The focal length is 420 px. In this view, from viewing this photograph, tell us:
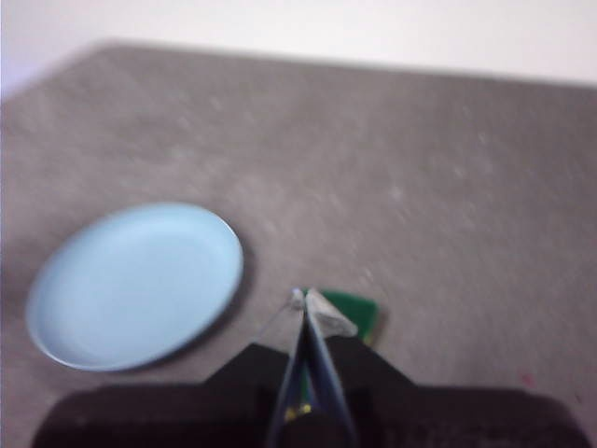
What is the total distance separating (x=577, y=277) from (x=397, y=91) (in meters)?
0.407

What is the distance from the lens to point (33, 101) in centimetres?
77.2

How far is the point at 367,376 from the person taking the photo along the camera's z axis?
0.082 m

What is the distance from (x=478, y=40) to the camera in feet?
2.210

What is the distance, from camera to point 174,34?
35.03 inches

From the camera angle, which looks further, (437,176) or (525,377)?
(437,176)

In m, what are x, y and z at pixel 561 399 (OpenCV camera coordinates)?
(0.198, 0.137, 0.327)

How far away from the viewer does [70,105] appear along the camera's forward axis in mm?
747

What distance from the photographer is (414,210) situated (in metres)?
0.488

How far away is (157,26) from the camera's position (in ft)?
2.931

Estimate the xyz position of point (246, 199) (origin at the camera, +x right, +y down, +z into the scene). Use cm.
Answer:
(-7.4, -2.9, 52.7)

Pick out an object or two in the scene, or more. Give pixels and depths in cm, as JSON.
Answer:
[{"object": "cloth", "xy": [354, 311], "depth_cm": 36.1}, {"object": "plate", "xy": [135, 283], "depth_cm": 43.5}]

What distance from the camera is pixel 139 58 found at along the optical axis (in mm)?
883

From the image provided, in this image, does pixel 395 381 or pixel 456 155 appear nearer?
pixel 395 381

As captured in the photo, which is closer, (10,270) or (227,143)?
(10,270)

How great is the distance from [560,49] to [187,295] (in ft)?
2.104

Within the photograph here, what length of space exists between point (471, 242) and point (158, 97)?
0.578m
